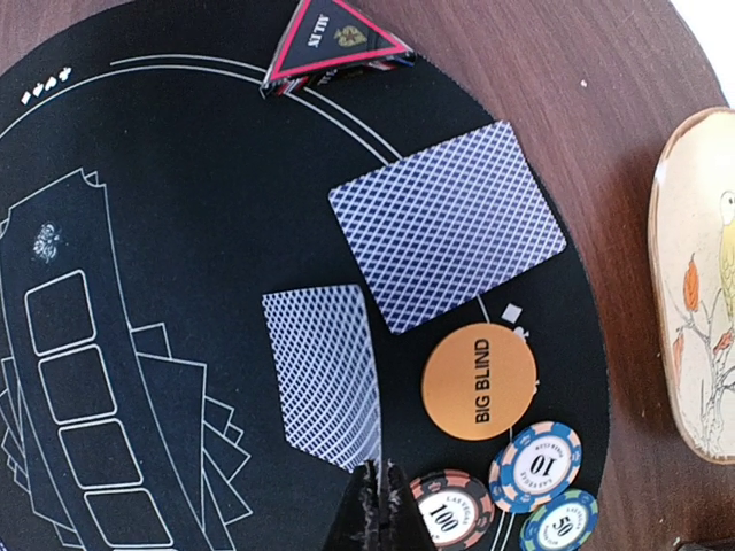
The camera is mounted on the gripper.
Report the depth value at the point at 200,242. (in centimetres) Digits only.
Answer:
15
The point at 531,250 — depth in centimetres? Digits only.
Answer:
15
the depth at the point at 458,141 in centimetres? Digits only.
Answer:
15
Distance of the point at 288,64 from the lens in centimetres? Digits only.
Answer:
15
